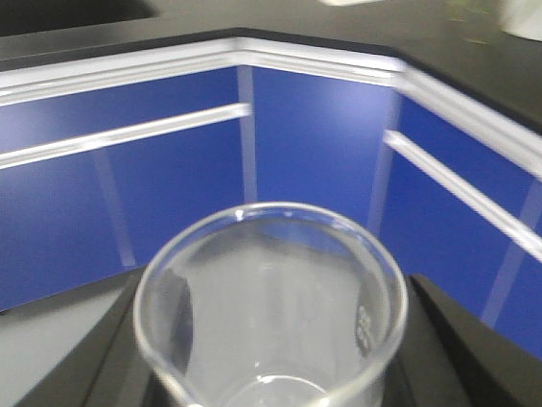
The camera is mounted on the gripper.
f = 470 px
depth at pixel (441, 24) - 1.10 m
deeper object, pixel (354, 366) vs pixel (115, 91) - pixel (115, 91)
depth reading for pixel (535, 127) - 0.76 m
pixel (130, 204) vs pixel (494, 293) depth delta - 0.29 m
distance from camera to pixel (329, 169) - 1.27 m
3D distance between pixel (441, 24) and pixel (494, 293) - 0.62 m
